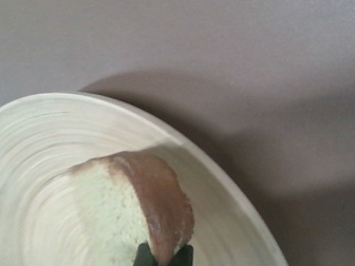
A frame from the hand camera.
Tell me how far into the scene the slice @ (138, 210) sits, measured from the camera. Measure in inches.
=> approximately 6.5 in
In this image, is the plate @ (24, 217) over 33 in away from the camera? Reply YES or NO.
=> NO
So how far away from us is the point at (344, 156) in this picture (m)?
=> approximately 0.222 m
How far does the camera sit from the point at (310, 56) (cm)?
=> approximately 21.8 cm
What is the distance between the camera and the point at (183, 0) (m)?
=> approximately 0.245 m
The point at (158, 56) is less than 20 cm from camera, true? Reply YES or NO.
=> NO
